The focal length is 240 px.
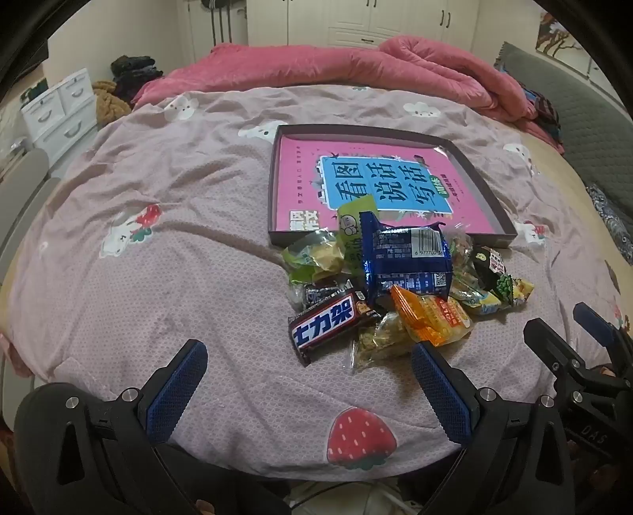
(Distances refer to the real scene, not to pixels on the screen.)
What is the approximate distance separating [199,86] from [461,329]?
0.772m

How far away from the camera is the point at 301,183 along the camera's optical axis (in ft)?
0.965

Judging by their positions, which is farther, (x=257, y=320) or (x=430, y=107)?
(x=430, y=107)

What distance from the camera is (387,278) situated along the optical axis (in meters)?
0.172

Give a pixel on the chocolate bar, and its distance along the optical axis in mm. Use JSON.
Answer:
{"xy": [328, 323], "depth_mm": 176}

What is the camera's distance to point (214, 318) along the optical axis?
193 millimetres

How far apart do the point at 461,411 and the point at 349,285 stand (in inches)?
5.24

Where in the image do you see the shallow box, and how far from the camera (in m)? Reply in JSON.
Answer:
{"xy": [491, 198], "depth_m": 0.273}

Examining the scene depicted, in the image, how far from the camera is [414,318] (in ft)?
0.467

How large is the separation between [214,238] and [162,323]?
0.099m

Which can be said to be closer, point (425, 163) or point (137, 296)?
point (137, 296)

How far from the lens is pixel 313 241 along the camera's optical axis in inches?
8.21

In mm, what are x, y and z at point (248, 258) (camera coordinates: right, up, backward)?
(-59, 12, -223)

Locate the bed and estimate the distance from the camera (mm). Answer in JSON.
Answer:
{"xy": [178, 258], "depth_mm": 220}

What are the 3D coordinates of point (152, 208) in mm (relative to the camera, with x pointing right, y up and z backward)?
(-209, 82, -264)

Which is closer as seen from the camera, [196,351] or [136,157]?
[196,351]

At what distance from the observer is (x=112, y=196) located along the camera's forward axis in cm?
26.7

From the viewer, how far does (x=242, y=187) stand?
278 mm

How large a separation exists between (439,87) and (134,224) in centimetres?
93.7

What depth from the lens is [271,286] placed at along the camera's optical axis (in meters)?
0.214
